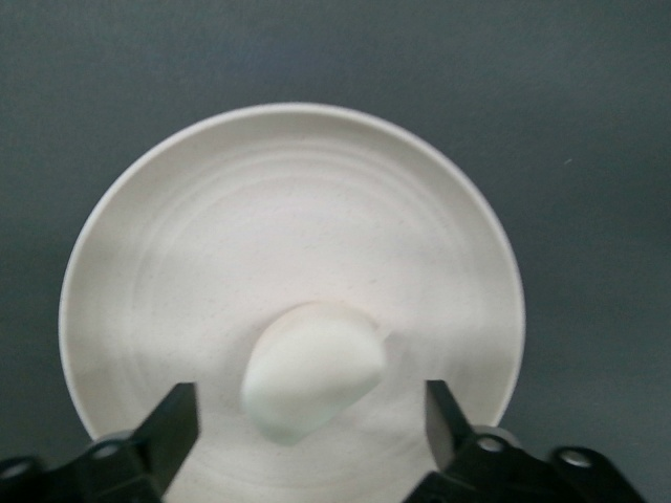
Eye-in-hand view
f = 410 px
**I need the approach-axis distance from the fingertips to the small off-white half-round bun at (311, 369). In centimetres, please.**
2.4 centimetres

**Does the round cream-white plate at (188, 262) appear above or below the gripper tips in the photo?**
above

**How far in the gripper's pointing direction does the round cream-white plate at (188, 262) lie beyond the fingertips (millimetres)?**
30 millimetres

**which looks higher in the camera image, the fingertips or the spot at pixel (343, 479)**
the fingertips

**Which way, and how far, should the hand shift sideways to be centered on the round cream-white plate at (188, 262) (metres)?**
0.060 metres left

